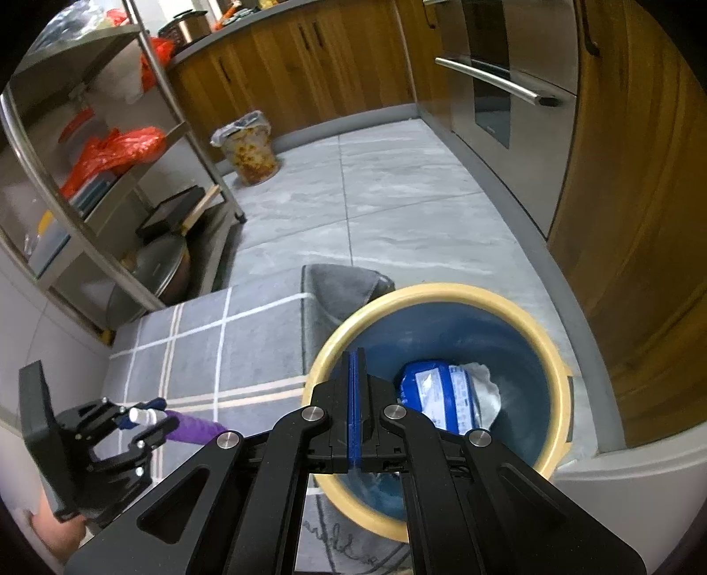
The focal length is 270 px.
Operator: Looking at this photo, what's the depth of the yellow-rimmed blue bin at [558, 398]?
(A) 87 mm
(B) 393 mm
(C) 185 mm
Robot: C
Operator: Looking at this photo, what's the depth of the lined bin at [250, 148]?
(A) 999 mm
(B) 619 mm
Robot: A
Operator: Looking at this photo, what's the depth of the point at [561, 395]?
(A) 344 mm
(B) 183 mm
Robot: B
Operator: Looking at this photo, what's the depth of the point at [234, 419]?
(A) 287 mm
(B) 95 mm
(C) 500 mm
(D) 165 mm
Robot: A
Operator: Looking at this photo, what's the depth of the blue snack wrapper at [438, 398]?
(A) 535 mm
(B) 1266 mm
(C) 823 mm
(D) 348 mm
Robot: D
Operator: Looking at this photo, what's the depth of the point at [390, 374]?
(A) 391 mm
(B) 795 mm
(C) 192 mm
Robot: A
